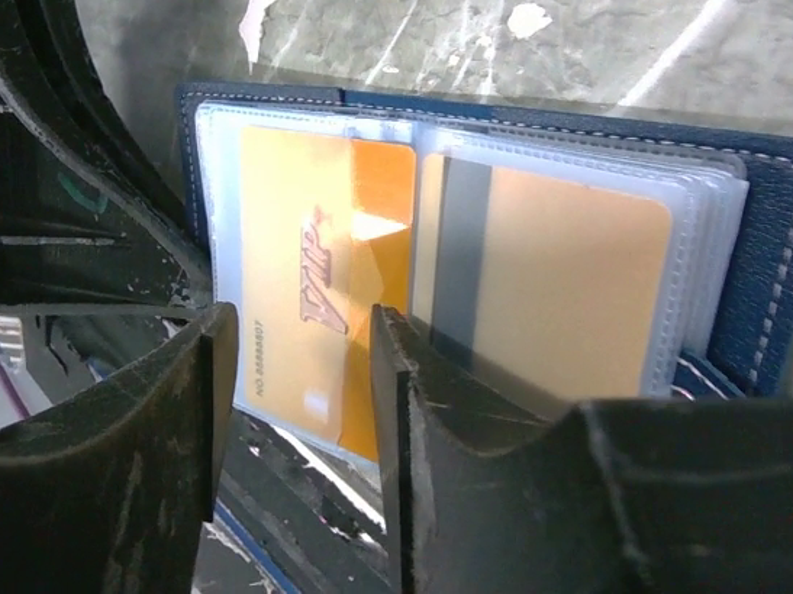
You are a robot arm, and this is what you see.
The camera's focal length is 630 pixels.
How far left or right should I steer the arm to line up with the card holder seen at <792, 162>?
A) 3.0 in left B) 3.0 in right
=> B
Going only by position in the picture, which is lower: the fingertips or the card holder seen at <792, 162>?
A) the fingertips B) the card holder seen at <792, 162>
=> A
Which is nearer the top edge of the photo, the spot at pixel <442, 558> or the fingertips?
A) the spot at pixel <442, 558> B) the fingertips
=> B
